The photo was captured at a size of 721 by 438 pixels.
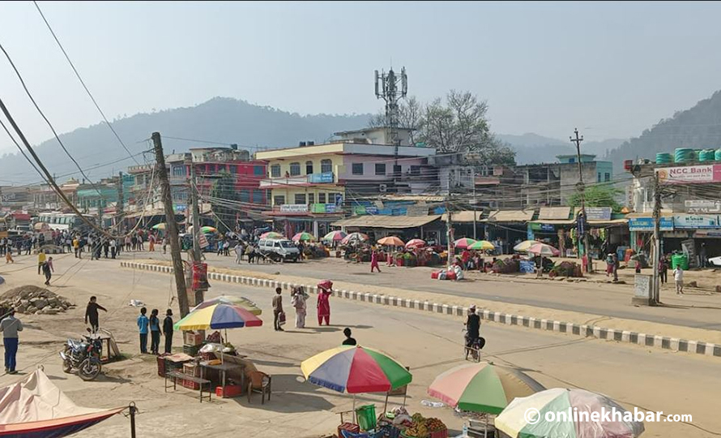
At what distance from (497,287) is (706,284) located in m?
9.28

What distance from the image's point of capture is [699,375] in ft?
45.6

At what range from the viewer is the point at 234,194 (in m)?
67.5

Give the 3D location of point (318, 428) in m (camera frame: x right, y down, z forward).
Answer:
(-0.70, 3.50, 10.54)

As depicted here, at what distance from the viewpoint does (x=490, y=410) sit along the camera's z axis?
8039 millimetres

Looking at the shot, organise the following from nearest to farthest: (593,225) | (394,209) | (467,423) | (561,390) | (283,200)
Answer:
(561,390) → (467,423) → (593,225) → (394,209) → (283,200)

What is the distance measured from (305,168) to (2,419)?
5419 cm

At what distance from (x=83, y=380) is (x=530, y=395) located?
10228mm

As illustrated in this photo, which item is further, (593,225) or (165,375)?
(593,225)

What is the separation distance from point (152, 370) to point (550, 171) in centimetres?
5469

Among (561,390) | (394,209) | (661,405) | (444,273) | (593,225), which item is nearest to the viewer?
(561,390)

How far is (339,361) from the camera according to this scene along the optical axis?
9195 millimetres

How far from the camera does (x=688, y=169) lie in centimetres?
3444

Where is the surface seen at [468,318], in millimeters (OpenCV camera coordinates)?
(2627, 2411, 15320)

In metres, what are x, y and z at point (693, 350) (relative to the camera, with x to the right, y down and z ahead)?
(8.52, 3.37, 16.12)

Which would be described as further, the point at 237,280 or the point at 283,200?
the point at 283,200

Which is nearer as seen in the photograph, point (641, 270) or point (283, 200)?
point (641, 270)

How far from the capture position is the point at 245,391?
504 inches

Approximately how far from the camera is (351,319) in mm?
21797

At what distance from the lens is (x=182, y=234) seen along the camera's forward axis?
56312 mm

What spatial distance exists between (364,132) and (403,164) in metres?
11.8

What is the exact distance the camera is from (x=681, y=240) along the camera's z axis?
3491 centimetres

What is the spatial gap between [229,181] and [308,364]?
6046 centimetres
